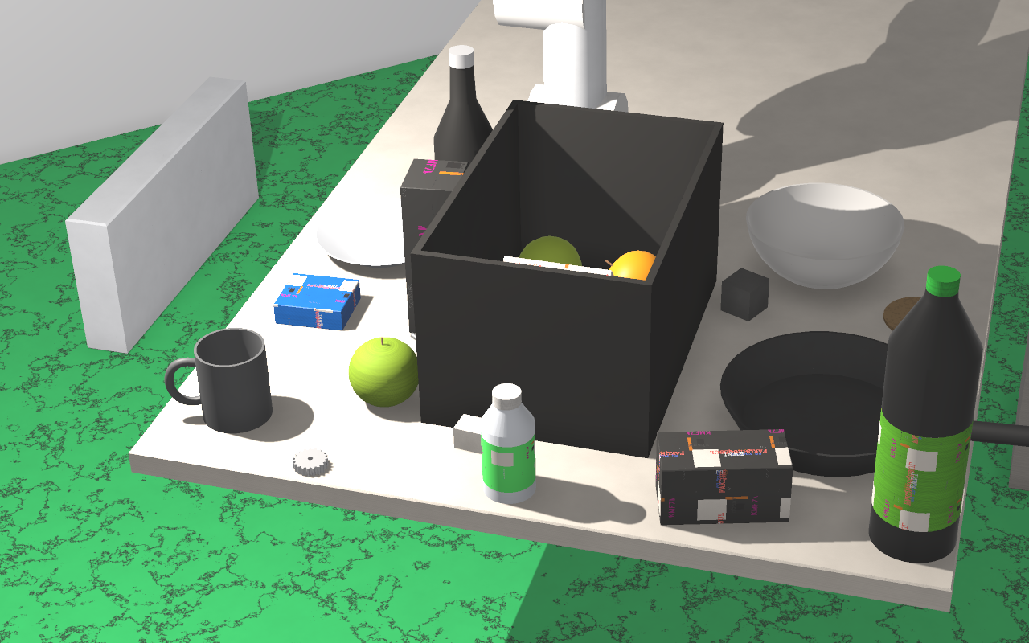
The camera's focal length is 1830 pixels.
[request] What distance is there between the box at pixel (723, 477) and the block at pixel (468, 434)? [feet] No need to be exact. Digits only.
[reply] 1
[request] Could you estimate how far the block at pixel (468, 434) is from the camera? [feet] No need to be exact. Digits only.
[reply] 7
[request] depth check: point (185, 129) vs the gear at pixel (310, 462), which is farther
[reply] point (185, 129)
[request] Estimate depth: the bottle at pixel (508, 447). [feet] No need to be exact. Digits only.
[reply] 6
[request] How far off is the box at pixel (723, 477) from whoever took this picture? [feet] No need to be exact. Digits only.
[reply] 6
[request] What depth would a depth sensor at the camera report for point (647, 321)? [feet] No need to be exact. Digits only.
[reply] 6
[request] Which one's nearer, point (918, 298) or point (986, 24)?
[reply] point (918, 298)
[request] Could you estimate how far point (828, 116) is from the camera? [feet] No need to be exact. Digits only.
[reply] 9
